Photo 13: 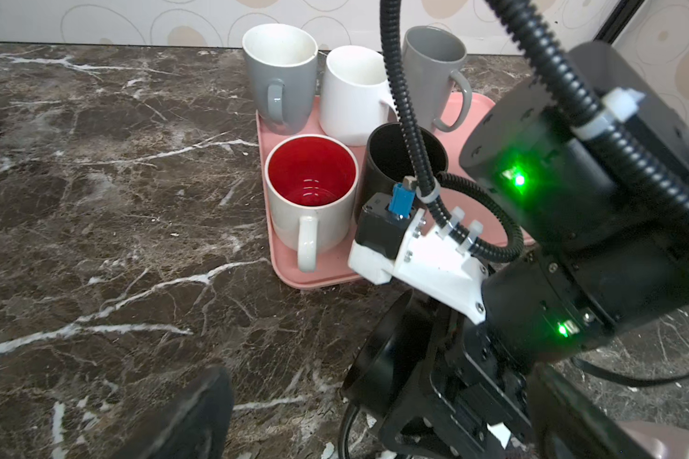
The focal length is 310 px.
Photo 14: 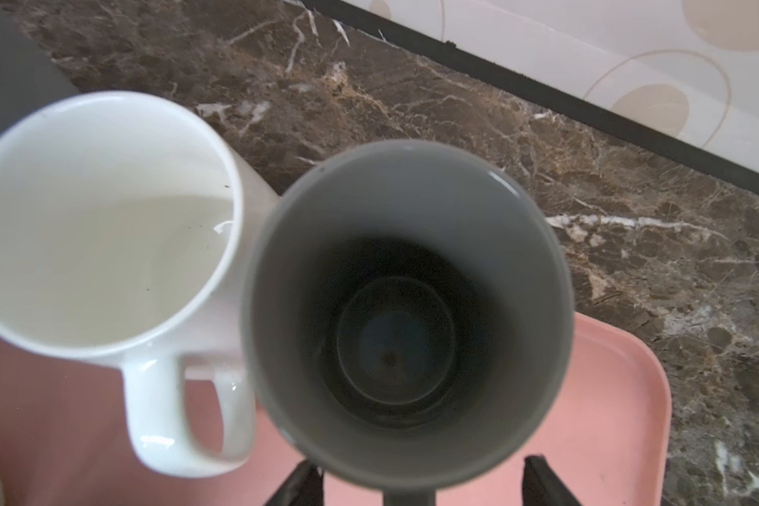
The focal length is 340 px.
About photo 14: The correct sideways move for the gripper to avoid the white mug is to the right.
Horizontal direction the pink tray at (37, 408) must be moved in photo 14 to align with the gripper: right.
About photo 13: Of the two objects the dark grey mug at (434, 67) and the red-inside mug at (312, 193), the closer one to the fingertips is the red-inside mug.
